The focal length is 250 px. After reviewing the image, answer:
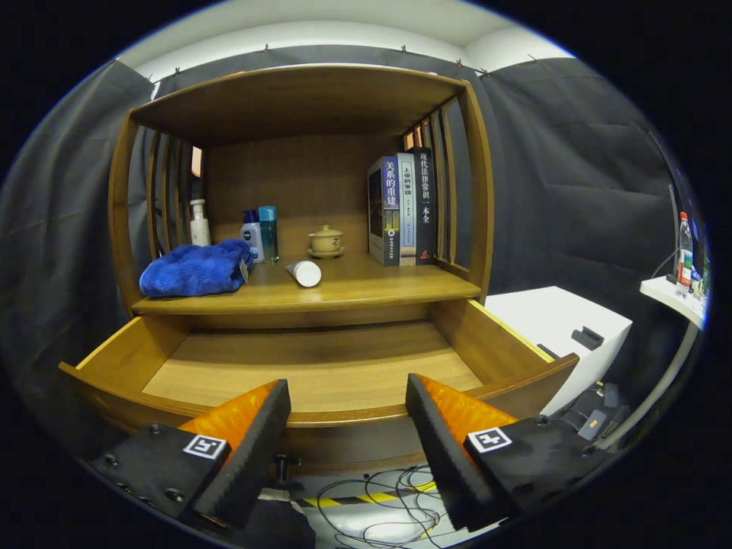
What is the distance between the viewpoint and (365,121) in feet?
1.590

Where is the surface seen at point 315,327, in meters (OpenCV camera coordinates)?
(-0.105, 0.127, 0.504)

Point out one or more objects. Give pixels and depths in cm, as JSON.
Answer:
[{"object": "drawer", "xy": [316, 374], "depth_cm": 36.1}]

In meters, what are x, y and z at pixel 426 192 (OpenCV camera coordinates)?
(0.122, -0.186, 0.461)

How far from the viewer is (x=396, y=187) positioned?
44.9 cm

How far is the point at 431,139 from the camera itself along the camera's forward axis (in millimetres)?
460

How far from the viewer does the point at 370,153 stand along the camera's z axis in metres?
0.601

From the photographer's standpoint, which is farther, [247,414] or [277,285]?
[277,285]

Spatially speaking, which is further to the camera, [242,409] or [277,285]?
[277,285]

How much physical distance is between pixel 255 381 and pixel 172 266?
0.814 ft

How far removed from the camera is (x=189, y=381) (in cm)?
29.4

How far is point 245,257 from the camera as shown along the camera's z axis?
0.434 metres

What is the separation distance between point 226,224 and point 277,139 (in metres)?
0.300

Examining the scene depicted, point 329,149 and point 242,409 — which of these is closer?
point 242,409

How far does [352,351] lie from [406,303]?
0.160 metres

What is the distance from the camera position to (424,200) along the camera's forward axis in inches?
18.26

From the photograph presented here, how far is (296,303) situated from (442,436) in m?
0.269

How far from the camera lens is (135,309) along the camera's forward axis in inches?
10.37
